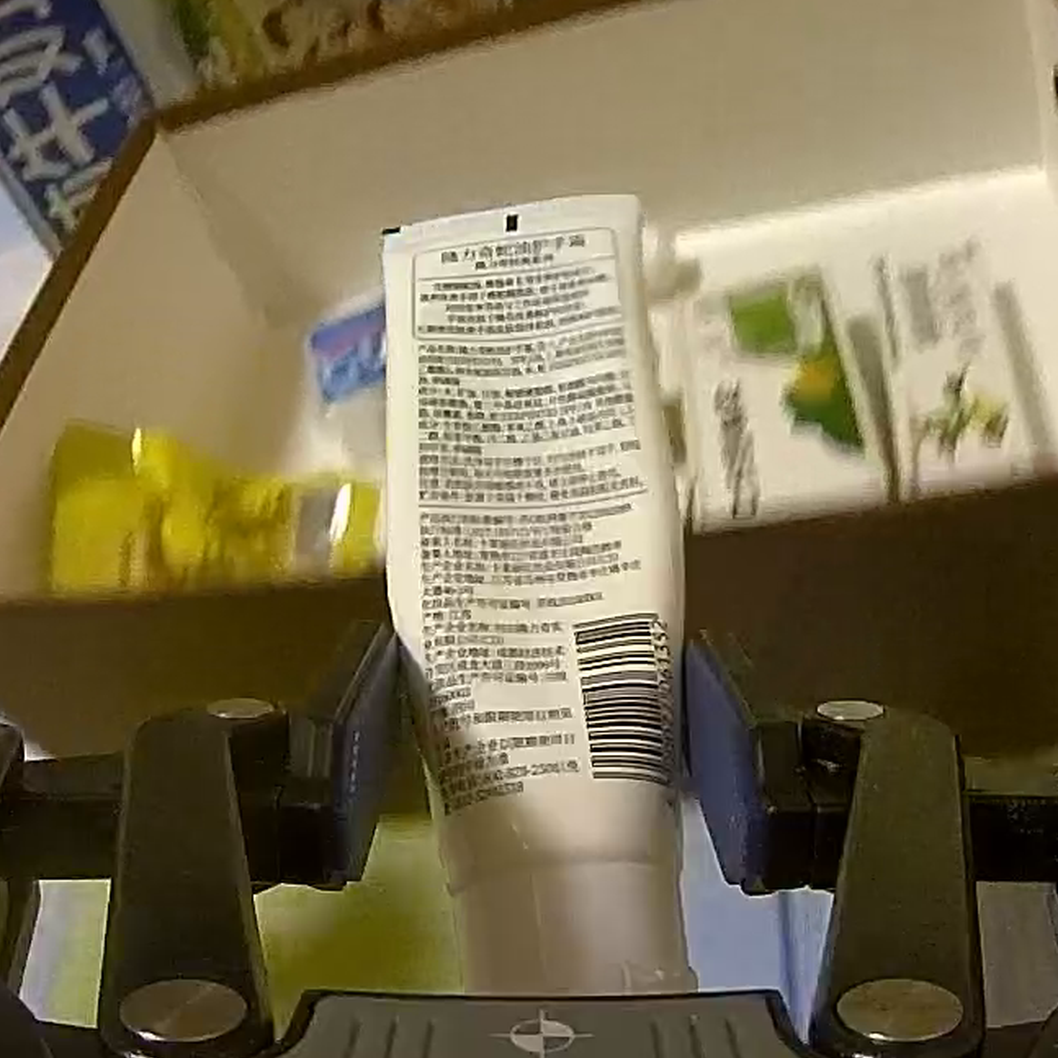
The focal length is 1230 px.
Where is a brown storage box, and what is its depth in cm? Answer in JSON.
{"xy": [810, 71], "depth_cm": 43.0}
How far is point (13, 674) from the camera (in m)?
0.306
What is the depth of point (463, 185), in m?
0.478
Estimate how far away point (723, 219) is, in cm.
48.0
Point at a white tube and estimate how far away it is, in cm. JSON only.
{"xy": [529, 506], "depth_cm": 15.7}
